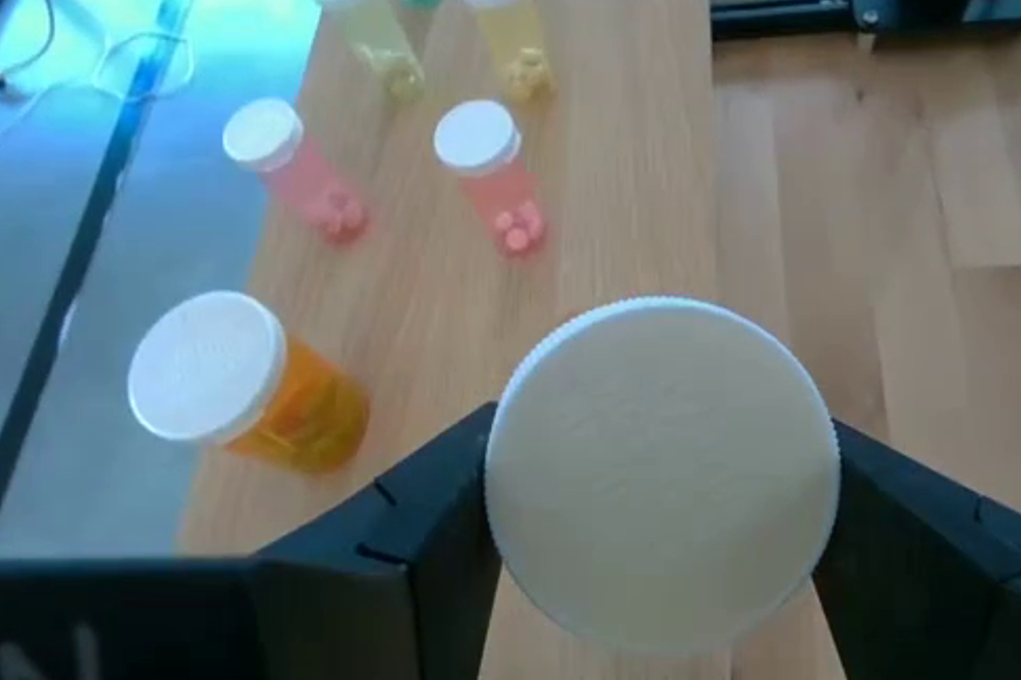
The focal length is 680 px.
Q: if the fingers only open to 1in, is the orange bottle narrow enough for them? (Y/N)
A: N
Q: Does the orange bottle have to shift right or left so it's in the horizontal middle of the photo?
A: right
